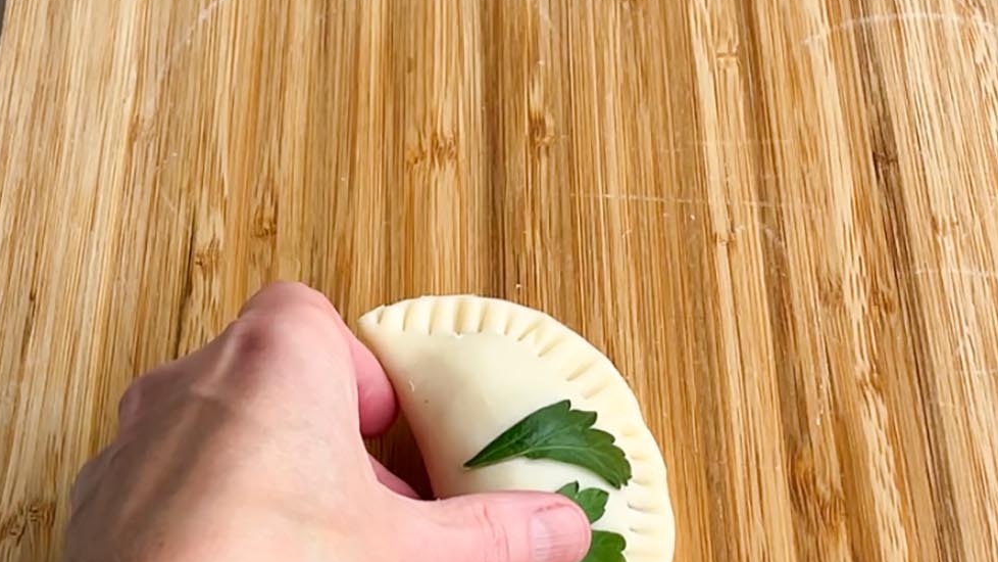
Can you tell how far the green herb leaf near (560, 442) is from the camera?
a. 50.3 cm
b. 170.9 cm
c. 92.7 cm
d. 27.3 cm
a
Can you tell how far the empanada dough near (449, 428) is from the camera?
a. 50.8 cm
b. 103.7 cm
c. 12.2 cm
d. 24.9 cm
a
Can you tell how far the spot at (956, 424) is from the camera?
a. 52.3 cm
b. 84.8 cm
a
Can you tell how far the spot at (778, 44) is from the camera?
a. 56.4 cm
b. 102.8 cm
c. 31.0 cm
a
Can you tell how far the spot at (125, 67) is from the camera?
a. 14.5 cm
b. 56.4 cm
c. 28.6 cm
b
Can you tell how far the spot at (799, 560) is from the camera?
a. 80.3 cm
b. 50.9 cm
b
